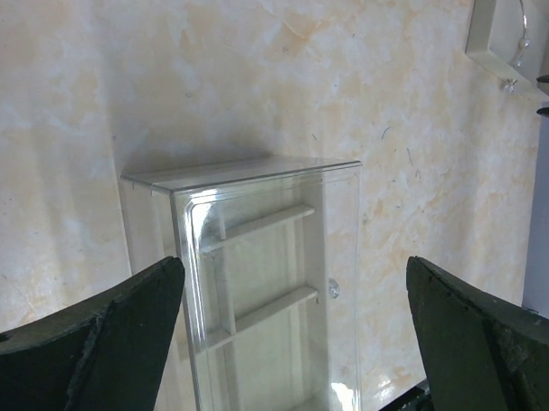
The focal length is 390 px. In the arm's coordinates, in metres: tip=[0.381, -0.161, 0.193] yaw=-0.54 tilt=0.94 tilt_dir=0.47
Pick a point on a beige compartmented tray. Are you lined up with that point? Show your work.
Beige compartmented tray: pixel (256, 219)
Spot straight below the gripper: (153, 219)
Gap right in the image ≈ 0.061 m
Gap up in the image ≈ 0.000 m
Image right, in the arm's axes = (cos(yaw), sin(yaw)) = (cos(-0.54), sin(-0.54)) = (0.858, -0.514)
Image up, in the arm's axes = (-sin(yaw), cos(yaw)) = (0.514, 0.858)
Move = gap right × image right + gap up × image up = 0.061 × (0.858, -0.514) + 0.000 × (0.514, 0.858) = (0.052, -0.031) m
Goal = tip + move = (0.381, -0.161) + (0.052, -0.031) = (0.433, -0.192) m
Length of the move = √(0.052² + (-0.031)²) = 0.061 m
Lined up (within 0.02 m)? 0.061 ≥ 0.02, so no
